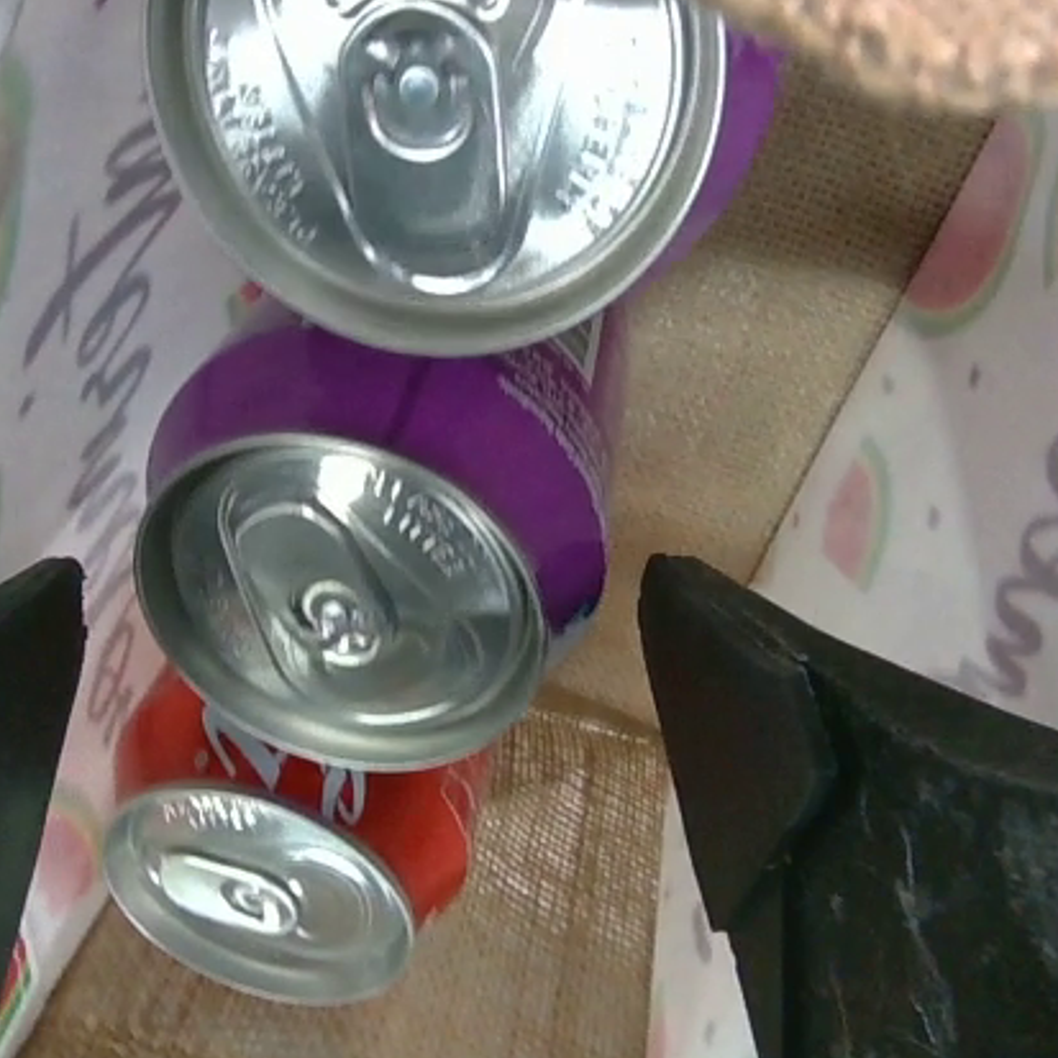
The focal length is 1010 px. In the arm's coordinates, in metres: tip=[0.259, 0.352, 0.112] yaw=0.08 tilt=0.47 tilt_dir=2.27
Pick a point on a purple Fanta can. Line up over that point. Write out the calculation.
Purple Fanta can: at (372, 554)
Spot straight below the gripper: (363, 574)
Error right in the picture ~ 0.008 m
Error up in the picture ~ 0.019 m
Picture right, in the arm's axes = (cos(yaw), sin(yaw)) = (cos(0.08), sin(0.08)) = (0.997, 0.080)
Picture up, in the arm's axes = (-sin(yaw), cos(yaw)) = (-0.080, 0.997)
Move = error right * picture right + error up * picture up = 0.008 * (0.997, 0.080) + 0.019 * (-0.080, 0.997) = (0.006, 0.020) m
Target = tip + move = (0.259, 0.352) + (0.006, 0.020) = (0.265, 0.372) m
Length of the move = sqrt(0.006**2 + 0.020**2) = 0.021 m
Already lined up (within 0.02 m)? 0.021 >= 0.02, so no
